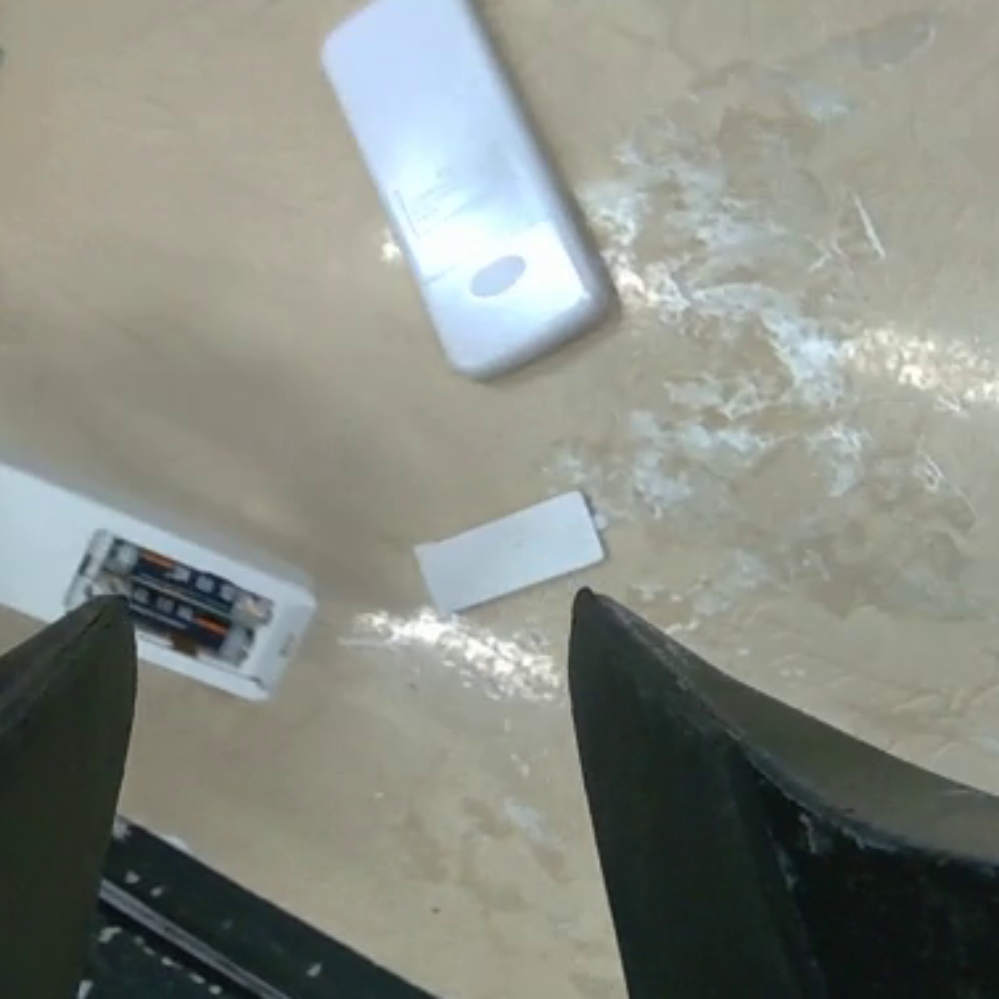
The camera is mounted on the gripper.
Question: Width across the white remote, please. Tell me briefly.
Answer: 5.1 centimeters or so.

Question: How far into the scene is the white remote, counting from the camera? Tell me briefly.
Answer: 32.4 centimeters or so.

